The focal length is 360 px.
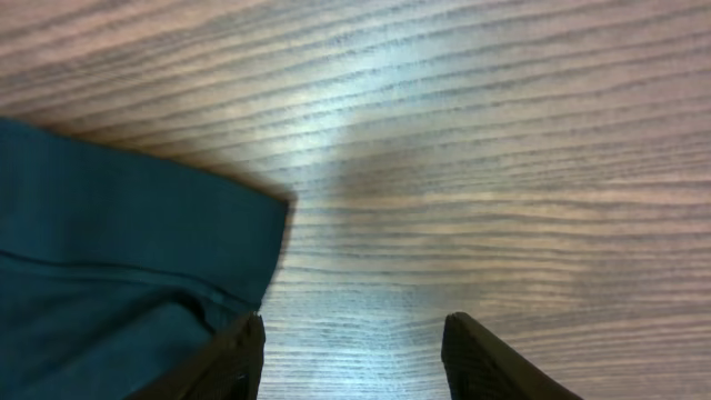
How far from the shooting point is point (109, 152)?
202mm

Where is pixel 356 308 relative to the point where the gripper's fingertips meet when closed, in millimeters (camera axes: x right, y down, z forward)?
(2, 29, 116)

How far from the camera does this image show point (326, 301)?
211mm

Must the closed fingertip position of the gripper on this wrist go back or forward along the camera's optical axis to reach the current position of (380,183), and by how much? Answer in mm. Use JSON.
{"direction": "forward", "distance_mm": 103}

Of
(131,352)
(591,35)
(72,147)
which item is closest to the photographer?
(591,35)

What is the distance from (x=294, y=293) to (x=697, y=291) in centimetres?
22.4

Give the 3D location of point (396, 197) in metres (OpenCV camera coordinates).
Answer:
(0.024, -0.001, 0.198)

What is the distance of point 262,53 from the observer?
19.0 cm

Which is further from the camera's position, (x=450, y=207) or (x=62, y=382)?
(x=62, y=382)

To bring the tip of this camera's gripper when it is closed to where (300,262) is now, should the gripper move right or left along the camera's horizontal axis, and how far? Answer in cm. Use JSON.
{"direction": "left", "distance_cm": 3.0}

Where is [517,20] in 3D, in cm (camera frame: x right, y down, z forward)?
(8.3, -9.0, 18.0)

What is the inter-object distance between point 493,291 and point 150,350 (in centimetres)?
21.2

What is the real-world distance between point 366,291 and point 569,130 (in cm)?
14.0

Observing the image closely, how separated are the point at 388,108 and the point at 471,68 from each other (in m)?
0.047

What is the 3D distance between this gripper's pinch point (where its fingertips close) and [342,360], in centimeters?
13.7

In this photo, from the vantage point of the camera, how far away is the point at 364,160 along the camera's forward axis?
0.196 meters

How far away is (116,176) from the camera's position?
0.204m

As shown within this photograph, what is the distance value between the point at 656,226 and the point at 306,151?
19.3 cm

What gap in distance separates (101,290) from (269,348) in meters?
0.109

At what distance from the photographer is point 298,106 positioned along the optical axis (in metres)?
0.193

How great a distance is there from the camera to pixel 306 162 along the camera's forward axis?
0.198m

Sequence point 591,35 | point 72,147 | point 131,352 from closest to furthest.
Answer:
point 591,35 → point 72,147 → point 131,352

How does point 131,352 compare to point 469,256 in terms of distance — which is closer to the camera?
point 469,256

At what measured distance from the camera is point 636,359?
0.674ft

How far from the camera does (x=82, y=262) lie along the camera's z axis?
0.214 metres

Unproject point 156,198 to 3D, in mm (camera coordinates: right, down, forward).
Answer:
(-112, 0, 205)
